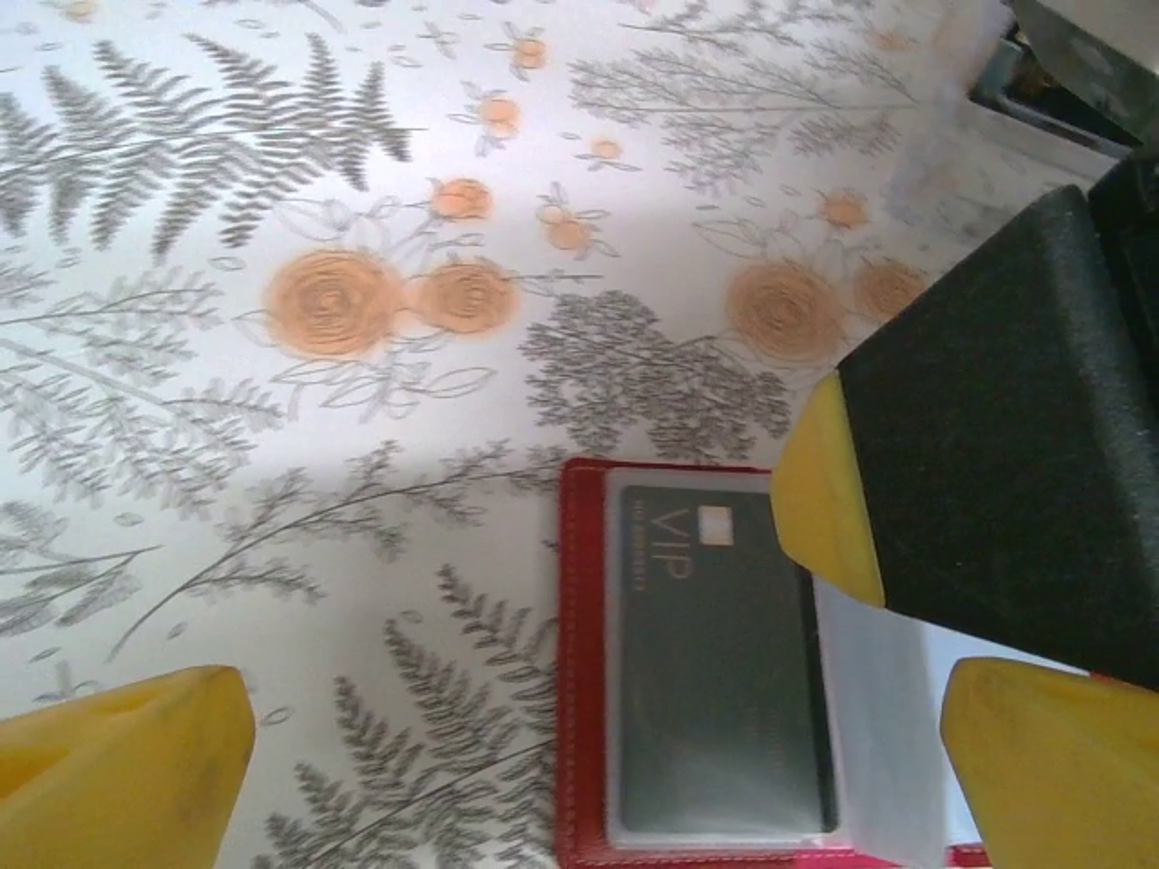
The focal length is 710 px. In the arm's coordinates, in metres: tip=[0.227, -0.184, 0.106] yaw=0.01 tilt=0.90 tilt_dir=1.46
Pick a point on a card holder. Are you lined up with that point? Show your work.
Card holder: at (584, 690)
Where the gripper would land, going straight down: (543, 727)
Offset right in the image ≈ 0.010 m
Offset up in the image ≈ 0.009 m
Image right, in the arm's axes = (cos(yaw), sin(yaw)) = (cos(0.01), sin(0.01)) = (1.000, 0.010)
Image up, in the arm's axes = (-sin(yaw), cos(yaw)) = (-0.010, 1.000)
Move = offset right × image right + offset up × image up = 0.010 × (1.000, 0.010) + 0.009 × (-0.010, 1.000) = (0.010, 0.009) m
Goal = tip + move = (0.227, -0.184) + (0.010, 0.009) = (0.237, -0.175) m
Distance to move = √(0.010² + 0.009²) = 0.013 m
Lined up (within 0.02 m)? 0.013 < 0.02, so yes
